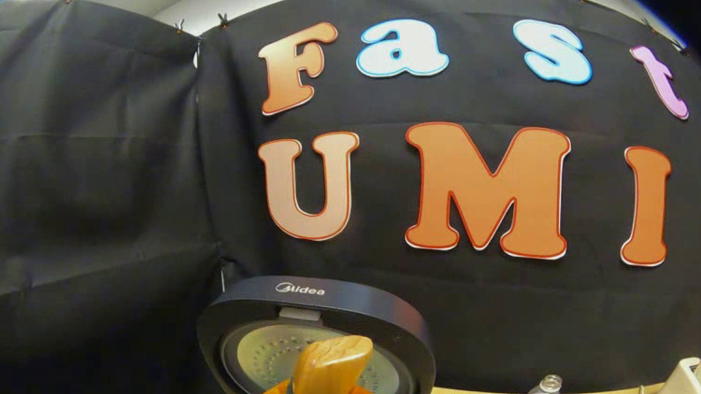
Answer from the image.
1. Along the viewing direction, how far away is the spot at pixel column 281, row 71?
81.9 cm
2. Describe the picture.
A dark Midea appliance with its round lid raised stands in front of a black cloth backdrop with the letters "Fast UMI" on it, and a shiny wooden object is in the foreground.
3. Tell me the distance from the camera to the spot at pixel column 327, row 263.
75.1 cm
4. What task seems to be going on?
A wooden object seems to be being moved near an open kitchen appliance, though the exact task isn't clear.
5. Of the two, the point at column 328, row 376 and the spot at pixel column 337, row 119, which one is farther back?
the spot at pixel column 337, row 119
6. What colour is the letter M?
The letter M is orange-brown.
